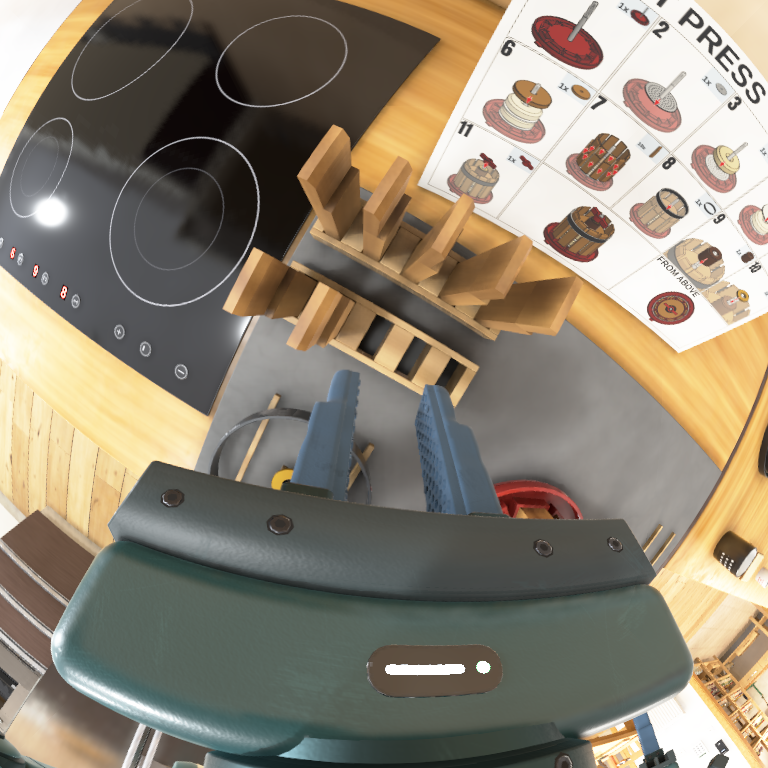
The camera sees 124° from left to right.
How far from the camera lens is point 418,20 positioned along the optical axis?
10.84 inches

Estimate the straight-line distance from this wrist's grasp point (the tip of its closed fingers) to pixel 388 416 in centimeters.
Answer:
21.5

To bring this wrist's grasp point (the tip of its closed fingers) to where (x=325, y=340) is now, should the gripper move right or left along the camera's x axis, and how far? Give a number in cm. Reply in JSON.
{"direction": "left", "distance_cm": 4.0}

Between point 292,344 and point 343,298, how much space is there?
6.1 cm

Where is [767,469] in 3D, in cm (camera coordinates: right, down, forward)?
(85.7, 19.1, 43.7)

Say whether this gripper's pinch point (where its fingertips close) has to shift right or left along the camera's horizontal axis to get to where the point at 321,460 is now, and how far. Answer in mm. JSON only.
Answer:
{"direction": "left", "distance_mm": 19}

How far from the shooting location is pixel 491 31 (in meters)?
0.281

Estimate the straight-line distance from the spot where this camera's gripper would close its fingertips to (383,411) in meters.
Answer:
0.213

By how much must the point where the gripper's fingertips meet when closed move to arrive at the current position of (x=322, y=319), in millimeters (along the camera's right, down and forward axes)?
(-34, -40, 30)

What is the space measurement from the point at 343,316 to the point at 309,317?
8.4cm

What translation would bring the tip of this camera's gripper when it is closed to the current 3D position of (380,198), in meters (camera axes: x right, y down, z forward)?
(-0.004, -0.101, 0.011)

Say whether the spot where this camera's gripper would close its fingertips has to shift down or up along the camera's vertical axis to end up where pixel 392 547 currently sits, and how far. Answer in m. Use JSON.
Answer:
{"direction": "down", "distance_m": 0.022}

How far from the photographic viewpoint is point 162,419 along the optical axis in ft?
1.194

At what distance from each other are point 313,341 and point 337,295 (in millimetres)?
31

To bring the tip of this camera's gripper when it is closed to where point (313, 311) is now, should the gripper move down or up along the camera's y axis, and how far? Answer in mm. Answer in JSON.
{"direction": "up", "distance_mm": 43}

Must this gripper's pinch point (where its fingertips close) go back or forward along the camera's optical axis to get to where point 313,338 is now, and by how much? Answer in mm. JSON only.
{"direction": "forward", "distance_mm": 39}

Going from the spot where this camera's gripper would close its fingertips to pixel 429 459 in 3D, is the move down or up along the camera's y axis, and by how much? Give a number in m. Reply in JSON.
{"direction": "down", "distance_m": 0.020}

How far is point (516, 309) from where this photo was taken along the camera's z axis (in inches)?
9.43

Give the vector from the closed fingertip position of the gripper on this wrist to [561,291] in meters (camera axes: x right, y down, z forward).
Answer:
(0.103, -0.061, 0.035)

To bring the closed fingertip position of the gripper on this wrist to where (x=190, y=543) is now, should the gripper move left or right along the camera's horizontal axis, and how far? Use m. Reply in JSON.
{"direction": "left", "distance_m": 0.033}
